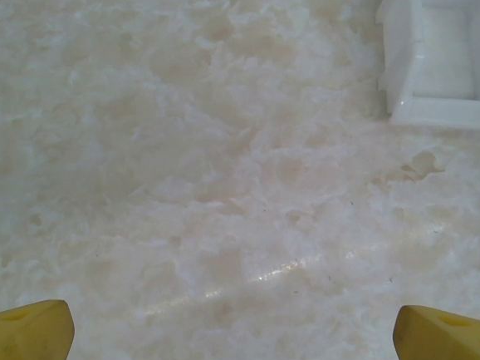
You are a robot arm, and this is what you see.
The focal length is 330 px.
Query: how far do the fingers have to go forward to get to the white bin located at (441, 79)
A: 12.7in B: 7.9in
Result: A
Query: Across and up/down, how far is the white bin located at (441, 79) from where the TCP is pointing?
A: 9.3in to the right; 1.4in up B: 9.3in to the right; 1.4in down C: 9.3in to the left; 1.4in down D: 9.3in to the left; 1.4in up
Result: A
